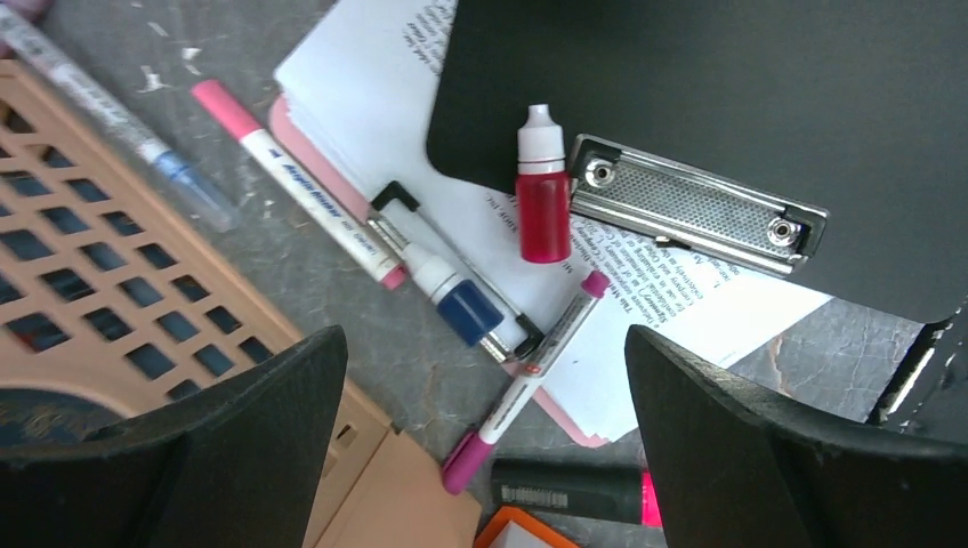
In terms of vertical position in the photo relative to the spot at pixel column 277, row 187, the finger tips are further down.
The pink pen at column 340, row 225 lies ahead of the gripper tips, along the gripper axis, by 8 centimetres.
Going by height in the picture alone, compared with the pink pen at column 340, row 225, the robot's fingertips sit lower.
